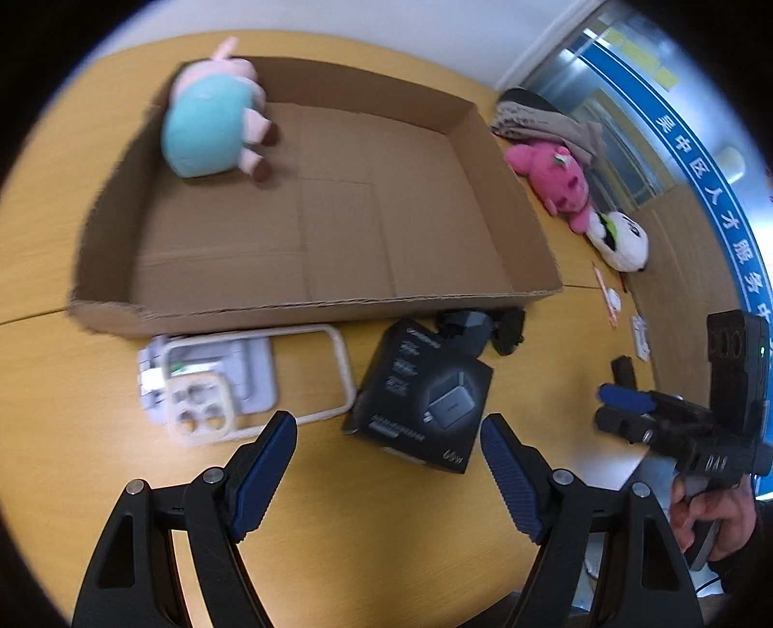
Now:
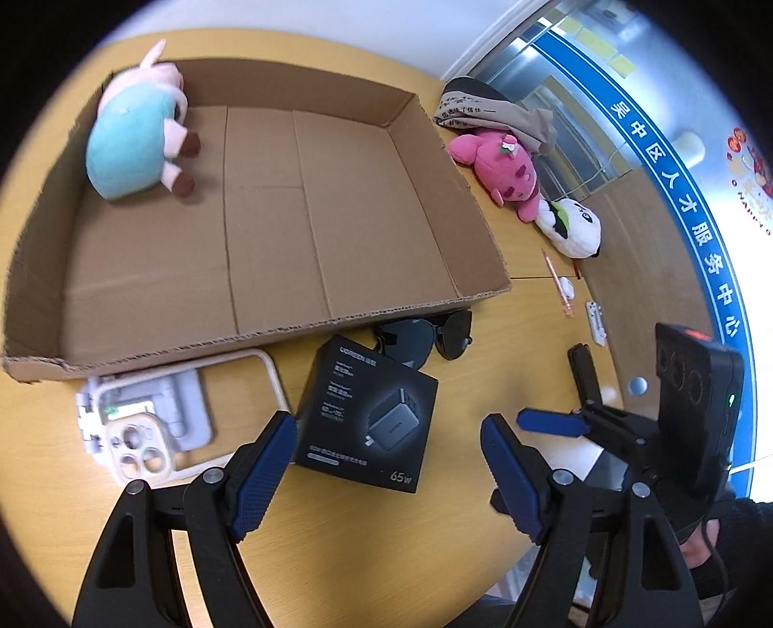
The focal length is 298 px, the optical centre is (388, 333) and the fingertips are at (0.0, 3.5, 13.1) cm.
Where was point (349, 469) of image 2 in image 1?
[405, 443]
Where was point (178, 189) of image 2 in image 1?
[259, 173]
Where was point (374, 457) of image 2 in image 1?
[431, 433]
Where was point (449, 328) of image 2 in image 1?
[504, 325]
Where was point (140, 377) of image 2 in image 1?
[210, 339]
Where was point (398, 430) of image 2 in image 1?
[455, 410]
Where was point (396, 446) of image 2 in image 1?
[452, 425]
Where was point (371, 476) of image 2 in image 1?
[425, 453]
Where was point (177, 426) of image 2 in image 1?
[243, 388]
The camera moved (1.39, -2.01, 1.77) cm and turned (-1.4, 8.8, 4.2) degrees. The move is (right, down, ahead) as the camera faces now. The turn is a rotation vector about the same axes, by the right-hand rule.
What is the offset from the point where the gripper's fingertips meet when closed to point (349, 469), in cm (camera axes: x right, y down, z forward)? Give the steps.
Same point in image 1: (405, 443)
Lens distortion: too large to triangulate
Depth ≈ 18.1 cm
Right of the camera ≈ -2.6 cm
Down from the camera ≈ 8.9 cm
From the fingertips = (right, down, depth) - fingertips = (-2.6, 8.9, 18.1) - (0.0, 3.5, 13.1) = (-2.6, 5.4, 5.0) cm
Is that point where the fingertips would close? no
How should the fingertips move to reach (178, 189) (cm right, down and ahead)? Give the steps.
Same point in image 1: (259, 173)
Lens distortion: too large to triangulate
Depth ≈ 19.2 cm
Right of the camera ≈ -18.6 cm
Down from the camera ≈ -12.9 cm
From the fingertips = (right, down, depth) - fingertips = (-18.6, -12.9, 19.2) - (0.0, 3.5, 13.1) = (-18.6, -16.4, 6.1) cm
Is that point where the fingertips would close? no
